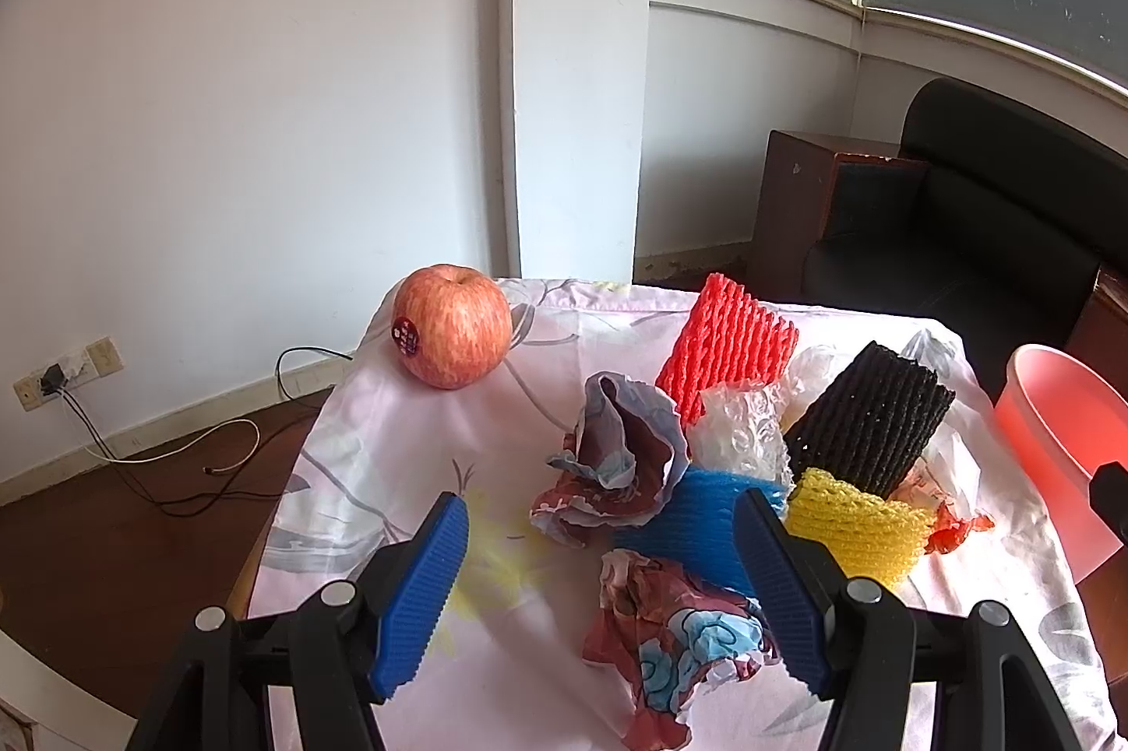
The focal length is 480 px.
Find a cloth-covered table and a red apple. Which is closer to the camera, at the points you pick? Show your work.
Cloth-covered table: pixel (483, 728), depth ≈ 15.2 cm
Red apple: pixel (452, 327), depth ≈ 28.0 cm
Comparison: 15.2 < 28.0
Answer: cloth-covered table
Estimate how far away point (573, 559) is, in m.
0.220
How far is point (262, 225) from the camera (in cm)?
75.3
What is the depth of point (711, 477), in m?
0.178
